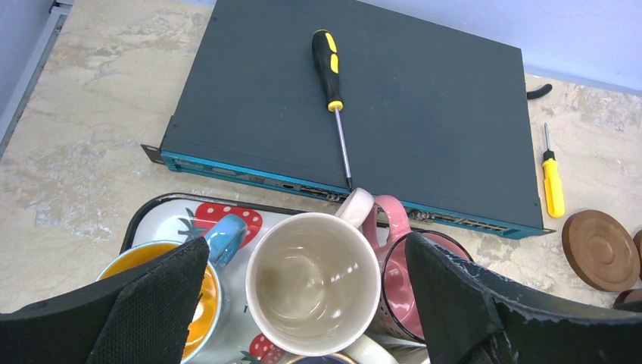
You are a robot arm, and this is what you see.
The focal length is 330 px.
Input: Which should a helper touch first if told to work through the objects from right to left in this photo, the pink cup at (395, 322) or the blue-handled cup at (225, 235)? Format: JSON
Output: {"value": "the pink cup"}
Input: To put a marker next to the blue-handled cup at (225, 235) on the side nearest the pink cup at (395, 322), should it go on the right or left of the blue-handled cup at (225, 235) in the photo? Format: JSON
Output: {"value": "right"}
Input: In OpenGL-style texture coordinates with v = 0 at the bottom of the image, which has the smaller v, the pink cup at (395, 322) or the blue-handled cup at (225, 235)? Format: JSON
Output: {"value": "the pink cup"}
